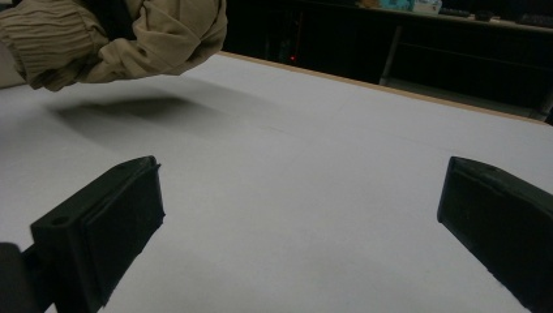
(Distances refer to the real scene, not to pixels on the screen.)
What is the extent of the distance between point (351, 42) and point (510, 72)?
2.859 ft

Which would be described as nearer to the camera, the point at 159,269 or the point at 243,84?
the point at 159,269

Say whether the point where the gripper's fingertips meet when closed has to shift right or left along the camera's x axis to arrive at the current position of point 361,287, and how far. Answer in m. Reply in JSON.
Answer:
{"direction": "right", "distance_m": 0.037}

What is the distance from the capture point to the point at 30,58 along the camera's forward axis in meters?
0.23

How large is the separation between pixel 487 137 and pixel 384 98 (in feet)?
0.45

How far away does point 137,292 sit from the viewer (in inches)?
5.33

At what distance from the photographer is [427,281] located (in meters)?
0.16

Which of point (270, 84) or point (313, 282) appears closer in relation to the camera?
point (313, 282)

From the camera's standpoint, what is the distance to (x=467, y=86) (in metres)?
1.63

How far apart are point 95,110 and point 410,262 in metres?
0.32

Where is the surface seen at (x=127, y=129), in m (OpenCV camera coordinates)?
(-0.140, -0.025, 0.265)

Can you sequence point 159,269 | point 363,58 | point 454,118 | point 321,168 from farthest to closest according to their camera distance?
point 363,58 > point 454,118 > point 321,168 > point 159,269

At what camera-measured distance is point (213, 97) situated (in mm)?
353

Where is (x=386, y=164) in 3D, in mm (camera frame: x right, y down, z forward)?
(100, 8, 257)

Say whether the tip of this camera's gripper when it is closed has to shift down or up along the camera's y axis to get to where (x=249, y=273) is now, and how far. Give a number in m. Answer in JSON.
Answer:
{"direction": "down", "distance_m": 0.056}

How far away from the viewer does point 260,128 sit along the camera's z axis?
0.29m

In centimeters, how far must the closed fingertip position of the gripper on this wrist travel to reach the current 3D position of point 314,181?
11.5

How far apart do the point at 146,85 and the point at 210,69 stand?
4.44 inches

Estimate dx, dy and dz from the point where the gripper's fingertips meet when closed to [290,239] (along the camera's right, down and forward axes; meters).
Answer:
(0.000, 0.044, 0.060)

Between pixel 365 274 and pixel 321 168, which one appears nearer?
pixel 365 274

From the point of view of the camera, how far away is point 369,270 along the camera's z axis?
15.9 centimetres

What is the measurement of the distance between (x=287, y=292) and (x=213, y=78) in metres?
0.34

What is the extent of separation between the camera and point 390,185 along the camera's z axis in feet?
0.76

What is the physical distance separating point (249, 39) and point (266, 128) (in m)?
1.69

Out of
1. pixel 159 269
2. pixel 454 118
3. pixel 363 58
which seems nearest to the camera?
pixel 159 269

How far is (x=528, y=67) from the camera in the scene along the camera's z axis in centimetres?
149.8

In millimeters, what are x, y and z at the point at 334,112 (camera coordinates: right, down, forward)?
(71, -53, 346)
